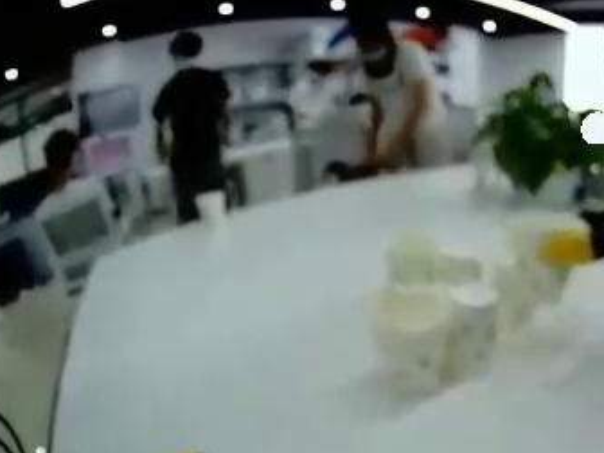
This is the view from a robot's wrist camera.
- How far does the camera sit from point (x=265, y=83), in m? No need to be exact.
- 5.64 meters.
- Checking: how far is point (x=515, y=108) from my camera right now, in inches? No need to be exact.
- 31 inches.
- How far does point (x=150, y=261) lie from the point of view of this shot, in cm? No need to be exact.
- 88 centimeters.
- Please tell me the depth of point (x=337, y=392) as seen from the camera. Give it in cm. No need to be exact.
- 35 centimeters.
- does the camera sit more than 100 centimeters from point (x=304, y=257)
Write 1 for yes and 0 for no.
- 0
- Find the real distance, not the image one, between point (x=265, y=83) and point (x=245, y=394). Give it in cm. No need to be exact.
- 580 centimeters.
